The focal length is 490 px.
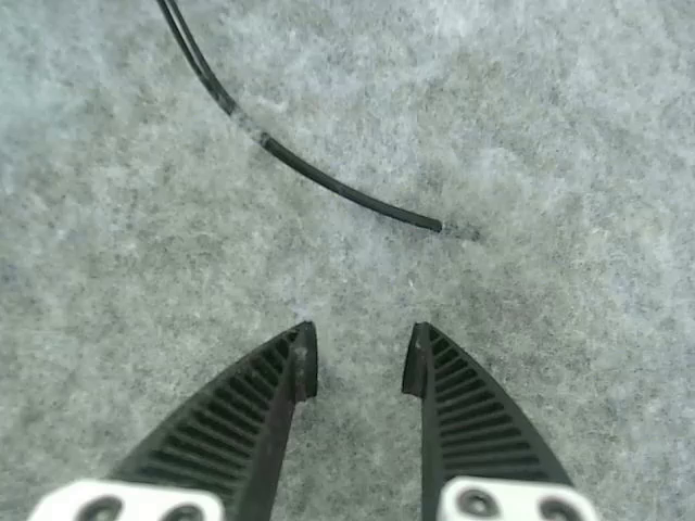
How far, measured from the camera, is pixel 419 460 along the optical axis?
135 millimetres

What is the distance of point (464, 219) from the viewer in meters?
0.144

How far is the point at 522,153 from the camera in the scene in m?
0.151

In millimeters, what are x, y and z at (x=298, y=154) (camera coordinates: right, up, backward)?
(-16, 28, -130)

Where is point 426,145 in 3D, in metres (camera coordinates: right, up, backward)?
(0.019, 0.033, -0.141)

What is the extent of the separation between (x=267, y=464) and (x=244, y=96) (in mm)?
88

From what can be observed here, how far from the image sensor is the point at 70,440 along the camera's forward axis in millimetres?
110

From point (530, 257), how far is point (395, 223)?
0.045m

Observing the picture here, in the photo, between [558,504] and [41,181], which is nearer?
[558,504]

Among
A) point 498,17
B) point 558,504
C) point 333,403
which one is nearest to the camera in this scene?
point 558,504

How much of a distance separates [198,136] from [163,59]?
0.79 inches

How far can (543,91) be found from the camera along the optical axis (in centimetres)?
15.4

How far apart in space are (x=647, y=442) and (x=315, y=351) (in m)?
0.119

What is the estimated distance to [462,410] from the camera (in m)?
0.095

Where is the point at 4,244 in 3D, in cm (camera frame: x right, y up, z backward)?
(-7.8, 0.4, -10.8)

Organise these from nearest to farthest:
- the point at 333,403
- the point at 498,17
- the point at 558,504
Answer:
1. the point at 558,504
2. the point at 333,403
3. the point at 498,17

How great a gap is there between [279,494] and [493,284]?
8.2 cm

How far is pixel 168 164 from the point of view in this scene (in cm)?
11.9

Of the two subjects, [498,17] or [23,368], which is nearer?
[23,368]

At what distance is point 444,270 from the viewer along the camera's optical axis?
5.56 inches

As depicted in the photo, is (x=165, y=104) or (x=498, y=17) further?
(x=498, y=17)

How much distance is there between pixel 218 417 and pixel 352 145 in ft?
0.257

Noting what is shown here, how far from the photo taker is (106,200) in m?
0.115
